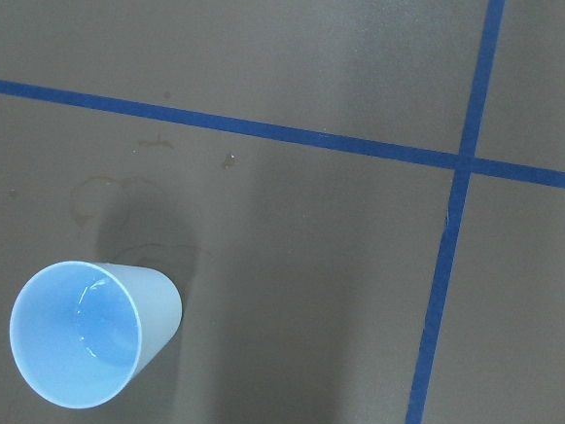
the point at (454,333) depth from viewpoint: 11 inches
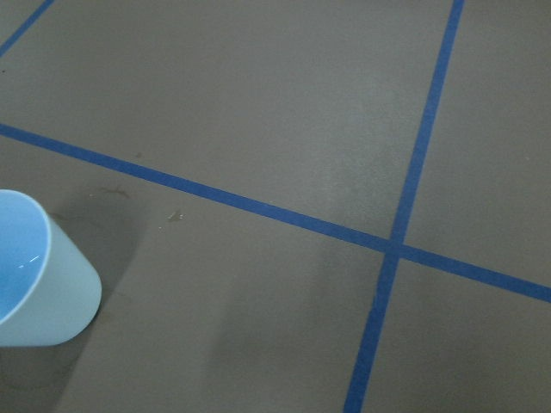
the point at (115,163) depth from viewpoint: 12 inches
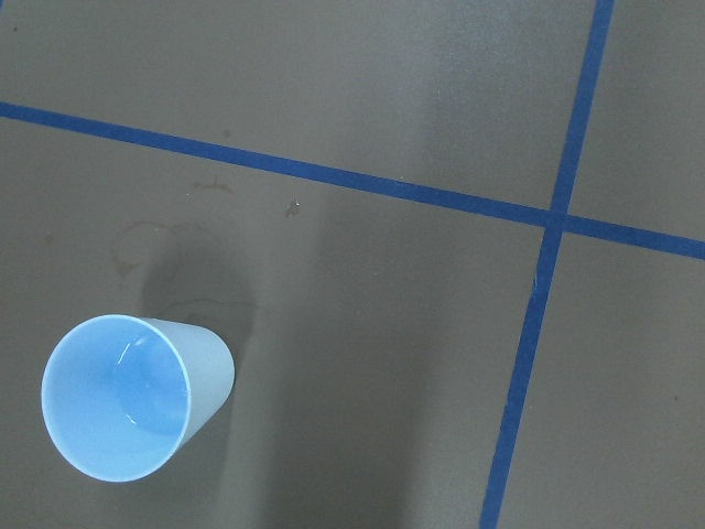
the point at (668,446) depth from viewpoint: 11 inches
